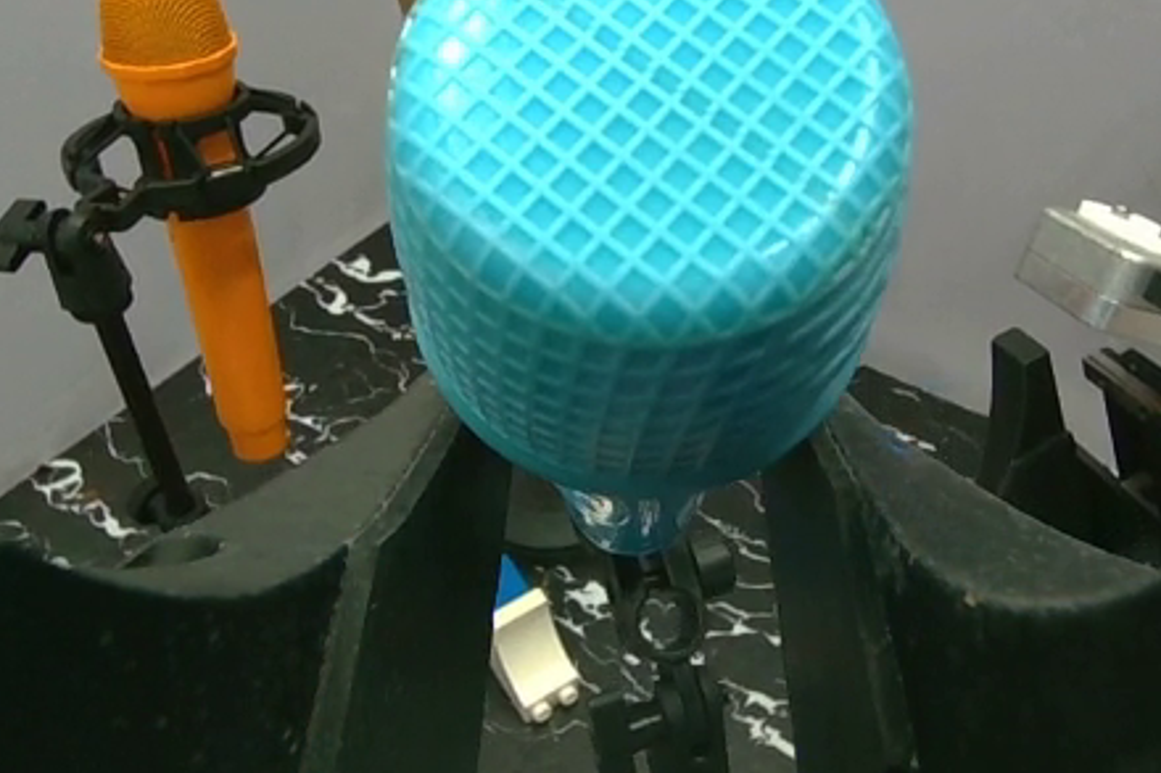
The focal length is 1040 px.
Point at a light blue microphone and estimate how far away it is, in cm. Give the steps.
Pixel: (650, 88)
Opposite edges: (391, 215), (903, 215)
Size in the image = 903 - 391 = 512 px
Real size ≈ 3.6 cm
Depth = focal length × real size / size in the image = 1040 × 3.6 / 512 = 7.3 cm
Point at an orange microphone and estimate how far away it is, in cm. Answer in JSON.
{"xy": [170, 43], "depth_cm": 37.9}
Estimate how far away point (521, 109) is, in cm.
6.8
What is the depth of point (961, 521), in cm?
7.8
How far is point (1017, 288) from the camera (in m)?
0.669
